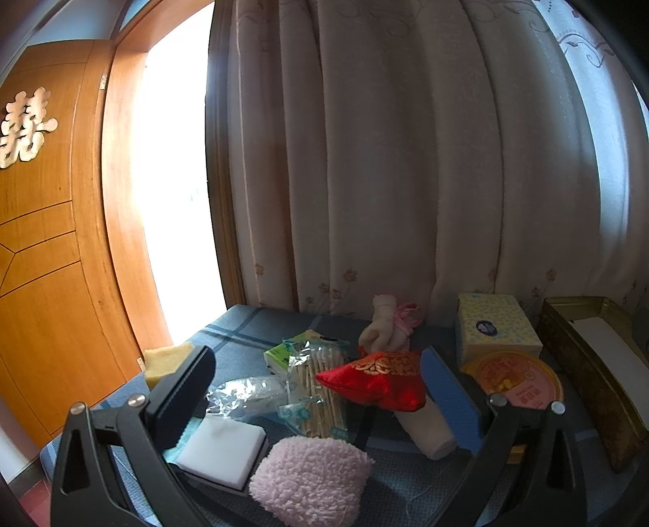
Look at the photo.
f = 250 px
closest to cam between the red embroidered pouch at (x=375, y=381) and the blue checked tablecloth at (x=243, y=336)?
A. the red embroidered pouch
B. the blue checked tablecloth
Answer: A
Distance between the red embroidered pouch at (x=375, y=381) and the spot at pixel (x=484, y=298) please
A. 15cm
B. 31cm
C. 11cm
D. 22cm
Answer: D
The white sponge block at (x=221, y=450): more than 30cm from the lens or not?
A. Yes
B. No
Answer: B
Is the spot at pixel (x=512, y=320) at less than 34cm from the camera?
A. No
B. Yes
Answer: B
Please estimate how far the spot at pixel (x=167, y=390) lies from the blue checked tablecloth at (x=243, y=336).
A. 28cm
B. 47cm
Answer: A
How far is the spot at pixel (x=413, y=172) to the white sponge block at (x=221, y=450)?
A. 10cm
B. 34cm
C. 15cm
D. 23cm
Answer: B
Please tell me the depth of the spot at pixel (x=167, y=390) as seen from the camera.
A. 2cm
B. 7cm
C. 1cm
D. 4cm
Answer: B
